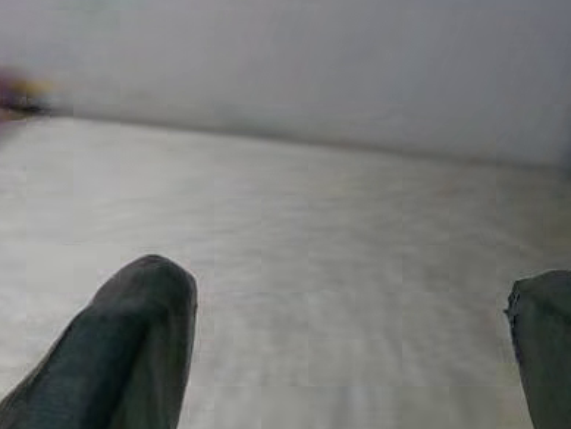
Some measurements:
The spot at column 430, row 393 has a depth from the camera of 70.0 cm.
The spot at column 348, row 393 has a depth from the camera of 68.6 cm.
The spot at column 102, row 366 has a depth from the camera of 6.5 cm.
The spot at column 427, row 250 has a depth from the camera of 102.4 cm.
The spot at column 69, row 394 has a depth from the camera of 6.2 cm.
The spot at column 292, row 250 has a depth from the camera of 97.9 cm.
